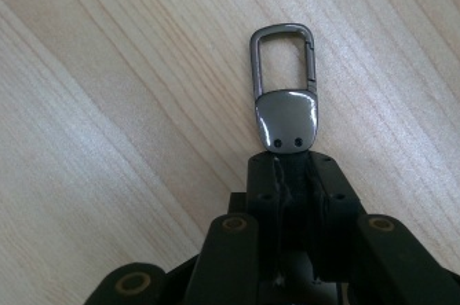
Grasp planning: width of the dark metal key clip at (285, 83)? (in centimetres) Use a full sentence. The width of the dark metal key clip at (285, 83) is 2.2 cm.
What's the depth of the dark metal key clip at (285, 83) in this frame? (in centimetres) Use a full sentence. The distance from the camera to the dark metal key clip at (285, 83) is 10.6 cm.
